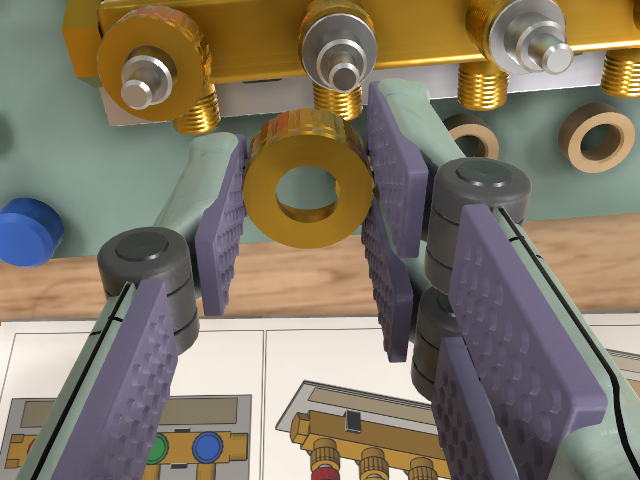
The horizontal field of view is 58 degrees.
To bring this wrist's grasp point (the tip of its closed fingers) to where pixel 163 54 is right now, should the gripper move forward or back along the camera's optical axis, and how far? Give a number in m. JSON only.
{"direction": "forward", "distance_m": 0.033}

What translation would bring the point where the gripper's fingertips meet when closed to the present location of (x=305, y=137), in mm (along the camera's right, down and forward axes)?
(0, -14, -4)

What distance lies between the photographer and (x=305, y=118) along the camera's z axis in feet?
0.43

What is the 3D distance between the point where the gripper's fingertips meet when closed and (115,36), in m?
0.08

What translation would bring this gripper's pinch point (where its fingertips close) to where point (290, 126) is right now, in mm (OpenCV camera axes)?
(-4, -17, 0)

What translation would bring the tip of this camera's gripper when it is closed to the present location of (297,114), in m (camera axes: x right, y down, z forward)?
(-0.002, -0.021, 0.005)

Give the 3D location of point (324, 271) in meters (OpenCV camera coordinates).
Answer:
(0.002, 0.017, 0.305)

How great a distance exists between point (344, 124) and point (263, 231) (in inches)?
1.26

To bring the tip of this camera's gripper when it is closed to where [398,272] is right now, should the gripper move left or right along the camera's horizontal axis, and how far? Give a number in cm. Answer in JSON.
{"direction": "right", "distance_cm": 1.8}

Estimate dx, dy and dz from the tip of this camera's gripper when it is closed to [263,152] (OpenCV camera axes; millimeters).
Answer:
(-10, -11, -3)

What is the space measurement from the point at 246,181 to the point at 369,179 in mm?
28

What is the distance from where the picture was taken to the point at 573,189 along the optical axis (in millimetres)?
272

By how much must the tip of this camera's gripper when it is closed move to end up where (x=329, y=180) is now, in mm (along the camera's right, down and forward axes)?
(7, -19, 136)

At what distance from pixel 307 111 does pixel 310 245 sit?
1.27 inches

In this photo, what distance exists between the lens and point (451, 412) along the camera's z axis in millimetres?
93

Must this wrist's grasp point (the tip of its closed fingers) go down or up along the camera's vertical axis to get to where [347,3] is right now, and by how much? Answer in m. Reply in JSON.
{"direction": "up", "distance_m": 0.061}

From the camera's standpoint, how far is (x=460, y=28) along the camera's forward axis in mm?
190

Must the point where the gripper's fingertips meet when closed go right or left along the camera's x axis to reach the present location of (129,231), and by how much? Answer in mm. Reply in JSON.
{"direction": "left", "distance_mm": 30}

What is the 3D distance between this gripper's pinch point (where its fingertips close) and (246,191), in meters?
0.01

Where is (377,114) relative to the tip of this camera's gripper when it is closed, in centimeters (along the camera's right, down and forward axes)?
(1.5, -1.8, -0.5)
